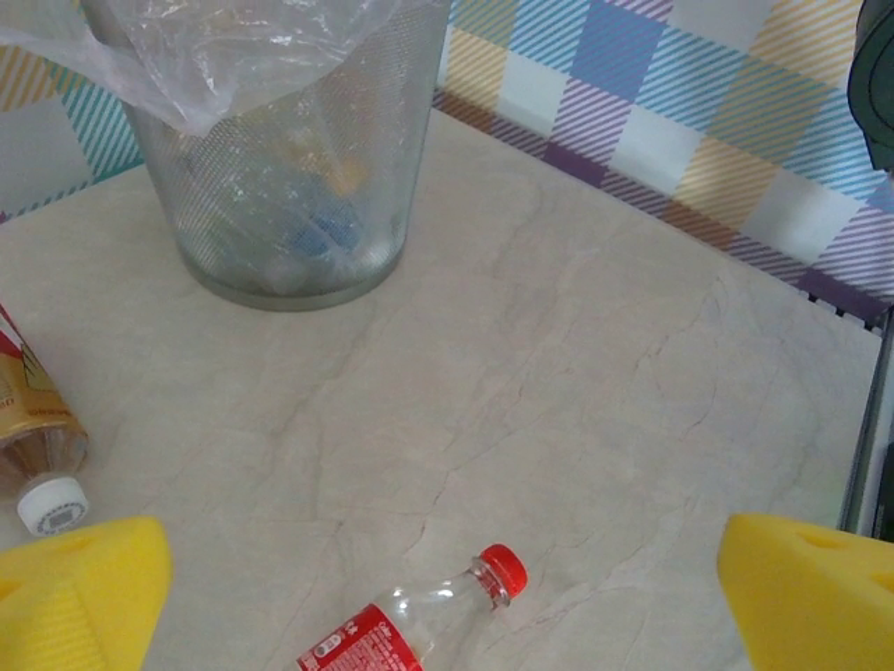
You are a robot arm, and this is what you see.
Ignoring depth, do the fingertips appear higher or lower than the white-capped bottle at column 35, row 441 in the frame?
The fingertips are lower in the frame.
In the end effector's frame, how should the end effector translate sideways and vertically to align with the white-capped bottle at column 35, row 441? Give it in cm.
The gripper should go 23.7 cm left and 12.2 cm down.
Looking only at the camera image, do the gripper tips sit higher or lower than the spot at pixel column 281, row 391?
In the camera image, the gripper tips appear lower than the spot at pixel column 281, row 391.
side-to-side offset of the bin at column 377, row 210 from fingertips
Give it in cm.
About 4.7 cm left.
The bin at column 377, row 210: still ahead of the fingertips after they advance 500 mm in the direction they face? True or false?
false
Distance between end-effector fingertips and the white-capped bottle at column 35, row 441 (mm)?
Something like 328 mm.
